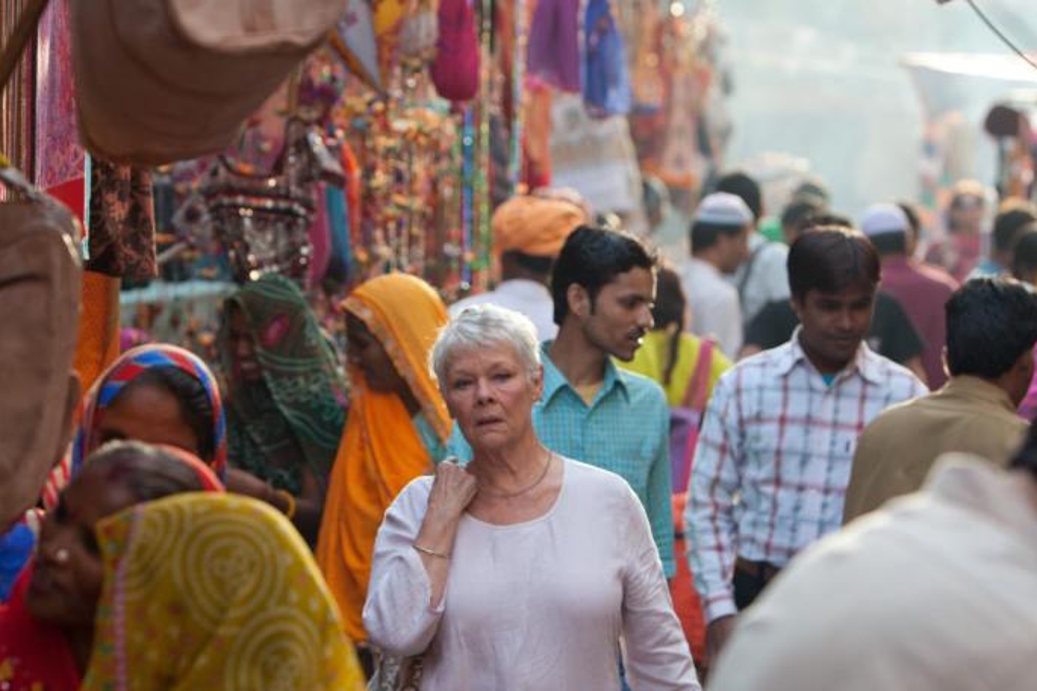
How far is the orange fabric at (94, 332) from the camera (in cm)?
565.2
